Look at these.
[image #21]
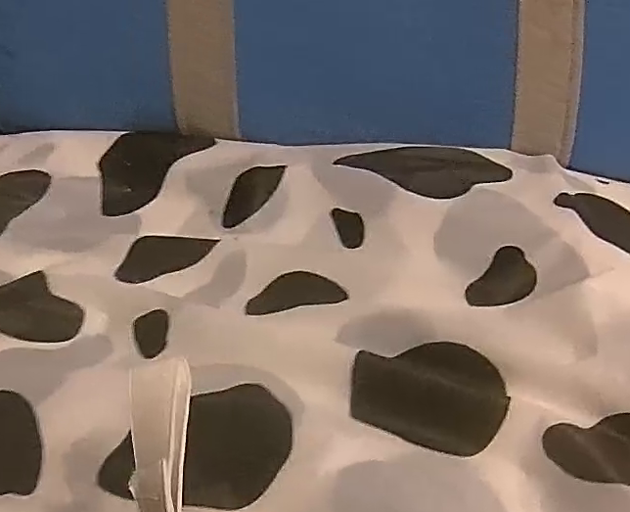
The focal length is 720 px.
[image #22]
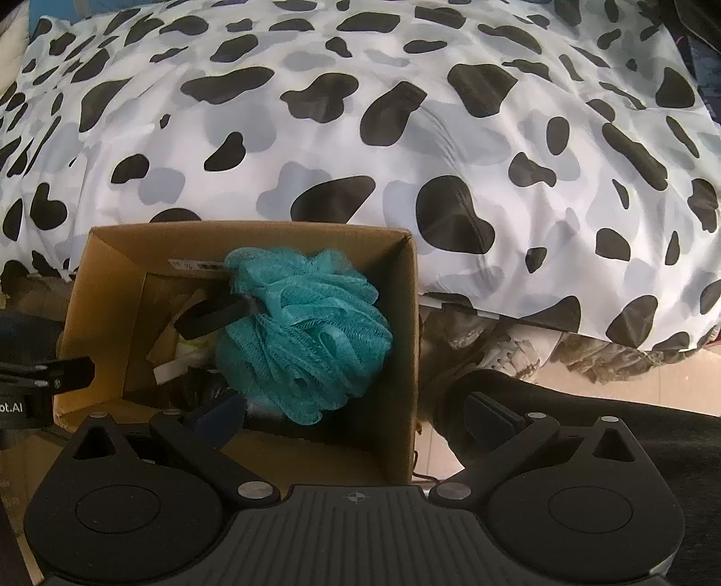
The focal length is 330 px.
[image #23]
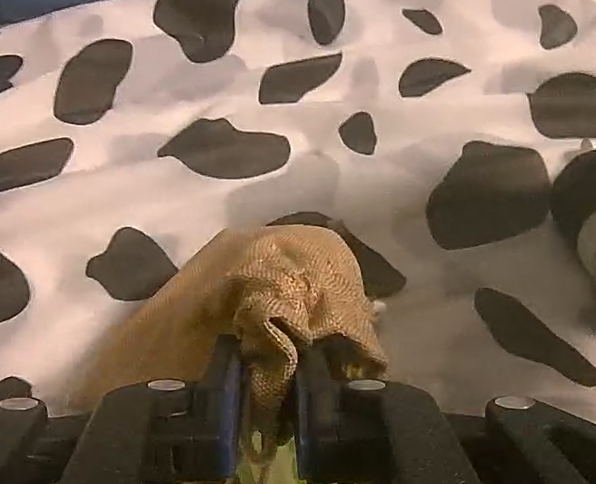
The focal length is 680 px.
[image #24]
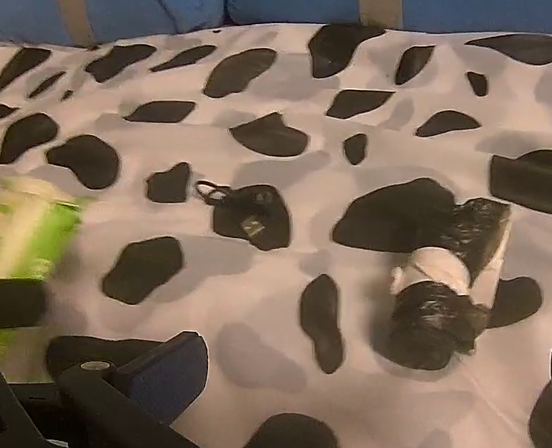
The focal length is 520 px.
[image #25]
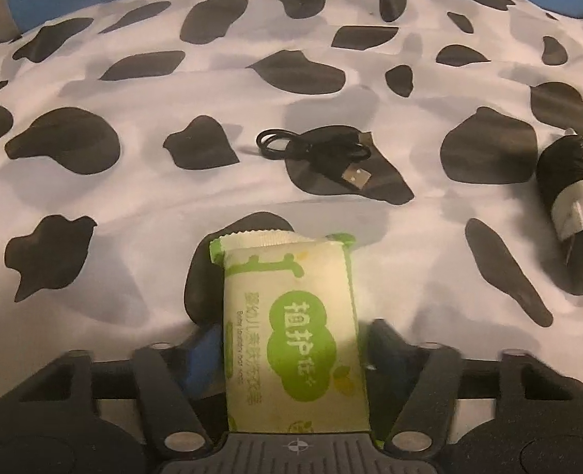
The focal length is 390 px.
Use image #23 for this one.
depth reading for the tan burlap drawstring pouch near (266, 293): 13.7 cm
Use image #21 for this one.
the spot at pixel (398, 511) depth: 25.5 cm
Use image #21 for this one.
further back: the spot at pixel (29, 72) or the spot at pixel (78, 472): the spot at pixel (29, 72)
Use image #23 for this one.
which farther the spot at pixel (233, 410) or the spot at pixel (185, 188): the spot at pixel (185, 188)
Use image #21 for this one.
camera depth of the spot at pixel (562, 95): 44.3 cm
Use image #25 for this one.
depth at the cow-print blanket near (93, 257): 17.1 cm
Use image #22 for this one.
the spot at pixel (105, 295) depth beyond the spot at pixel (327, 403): 3.4 cm
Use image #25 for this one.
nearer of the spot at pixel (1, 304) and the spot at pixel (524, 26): the spot at pixel (1, 304)
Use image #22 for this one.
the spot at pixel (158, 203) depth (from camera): 24.9 cm
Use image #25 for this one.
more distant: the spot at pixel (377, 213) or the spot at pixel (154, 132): the spot at pixel (154, 132)
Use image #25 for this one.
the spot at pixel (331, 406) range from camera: 12.3 cm
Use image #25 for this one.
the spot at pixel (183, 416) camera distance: 6.8 cm
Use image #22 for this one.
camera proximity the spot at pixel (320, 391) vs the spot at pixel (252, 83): the spot at pixel (320, 391)
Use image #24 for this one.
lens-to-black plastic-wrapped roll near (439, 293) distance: 24.5 cm
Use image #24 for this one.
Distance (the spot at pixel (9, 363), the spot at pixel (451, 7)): 47.8 cm
